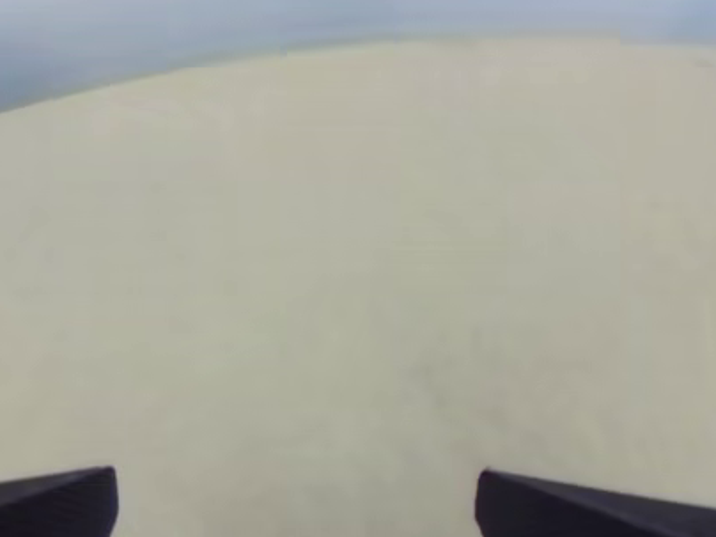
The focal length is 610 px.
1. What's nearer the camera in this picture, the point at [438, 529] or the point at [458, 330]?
The point at [438, 529]
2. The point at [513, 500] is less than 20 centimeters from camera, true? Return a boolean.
True
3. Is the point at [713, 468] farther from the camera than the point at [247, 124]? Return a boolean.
False
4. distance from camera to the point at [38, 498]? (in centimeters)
7.2 centimeters
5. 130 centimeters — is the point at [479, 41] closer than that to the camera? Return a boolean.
True
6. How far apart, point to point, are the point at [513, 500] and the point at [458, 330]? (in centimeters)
25.7 centimeters
